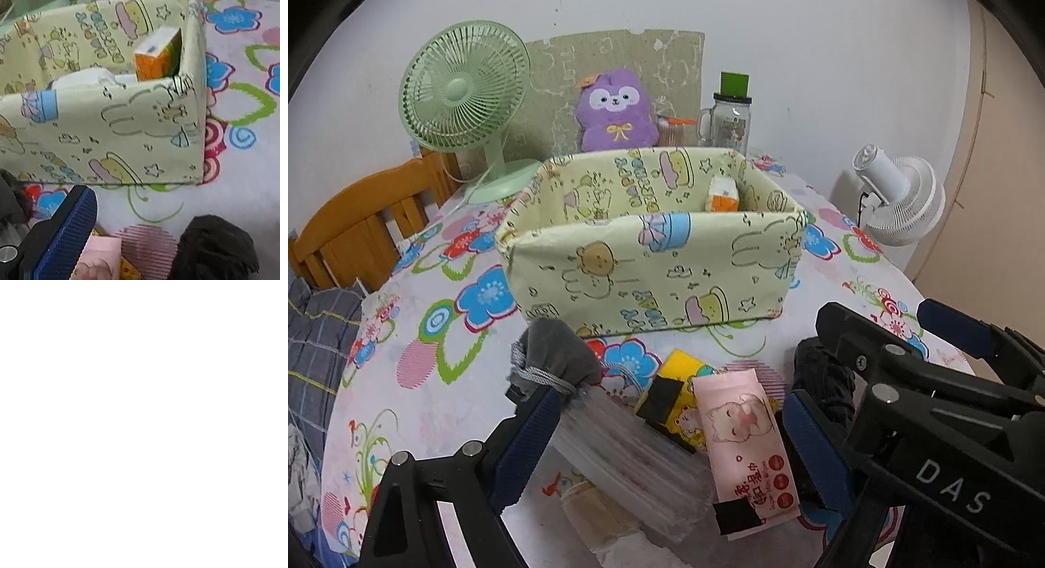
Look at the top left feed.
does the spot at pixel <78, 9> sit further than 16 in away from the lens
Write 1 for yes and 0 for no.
0

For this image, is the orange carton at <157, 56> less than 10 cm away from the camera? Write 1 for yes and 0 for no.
0

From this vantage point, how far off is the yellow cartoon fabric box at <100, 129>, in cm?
around 19.9 cm

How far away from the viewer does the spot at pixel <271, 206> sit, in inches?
around 8.2 in

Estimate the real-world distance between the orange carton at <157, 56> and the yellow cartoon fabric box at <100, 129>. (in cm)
around 7.4 cm

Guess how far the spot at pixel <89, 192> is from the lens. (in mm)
around 117 mm

